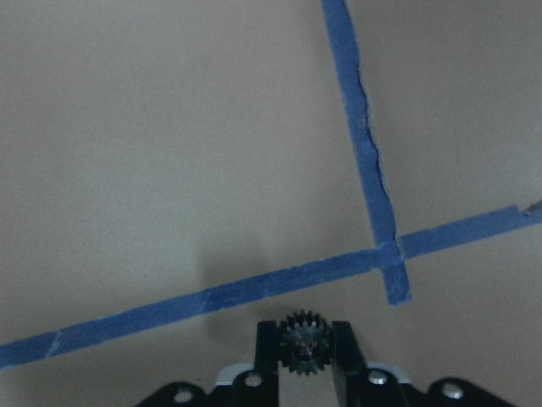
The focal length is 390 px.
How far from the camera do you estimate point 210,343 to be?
0.161 m

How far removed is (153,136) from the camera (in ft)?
0.491

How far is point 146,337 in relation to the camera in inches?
6.26

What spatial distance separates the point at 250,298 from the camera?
0.521ft

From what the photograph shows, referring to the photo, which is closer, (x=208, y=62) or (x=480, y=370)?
(x=208, y=62)

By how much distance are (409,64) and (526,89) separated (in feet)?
0.158

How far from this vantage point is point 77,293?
0.156 metres

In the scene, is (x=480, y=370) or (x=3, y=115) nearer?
(x=3, y=115)

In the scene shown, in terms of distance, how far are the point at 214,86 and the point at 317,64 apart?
40 mm

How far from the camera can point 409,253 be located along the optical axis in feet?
0.524

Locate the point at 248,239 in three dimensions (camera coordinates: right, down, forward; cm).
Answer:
(-1.0, 1.4, 15.6)

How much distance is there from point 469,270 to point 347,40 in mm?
104

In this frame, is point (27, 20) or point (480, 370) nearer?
point (27, 20)

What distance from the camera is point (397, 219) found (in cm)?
15.8

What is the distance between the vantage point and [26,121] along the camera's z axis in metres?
0.147

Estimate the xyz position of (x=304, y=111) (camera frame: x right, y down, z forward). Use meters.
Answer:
(0.012, -0.036, 0.151)

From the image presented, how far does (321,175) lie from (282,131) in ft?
0.075

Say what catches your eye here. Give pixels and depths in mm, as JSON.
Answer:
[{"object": "table", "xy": [169, 127], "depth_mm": 150}, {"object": "little gear", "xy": [304, 343], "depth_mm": 139}]
